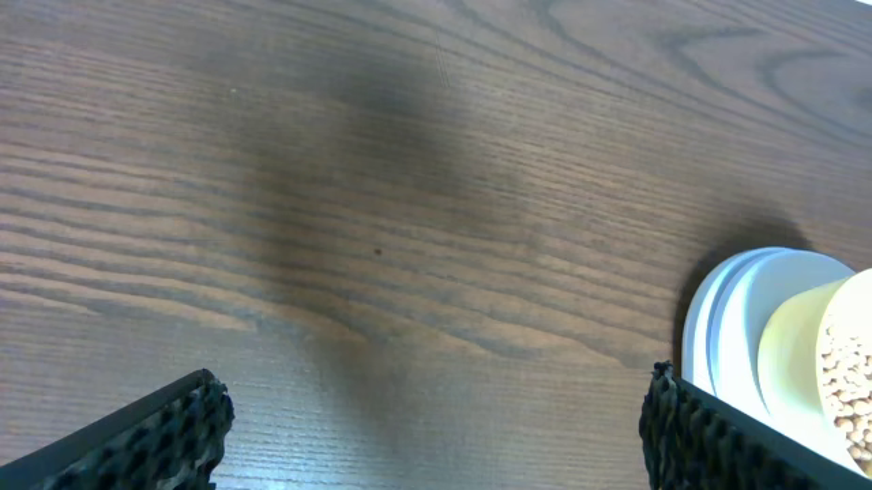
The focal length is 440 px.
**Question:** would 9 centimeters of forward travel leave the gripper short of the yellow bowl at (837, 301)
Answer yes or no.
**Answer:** yes

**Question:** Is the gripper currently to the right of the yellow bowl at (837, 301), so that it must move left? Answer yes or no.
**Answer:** no

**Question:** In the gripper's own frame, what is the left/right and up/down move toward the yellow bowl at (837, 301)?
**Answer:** 20.6 centimeters right / 5.3 centimeters down

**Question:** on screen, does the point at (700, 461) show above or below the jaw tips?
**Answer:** below

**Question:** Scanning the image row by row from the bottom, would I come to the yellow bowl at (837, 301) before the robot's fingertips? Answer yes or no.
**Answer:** no

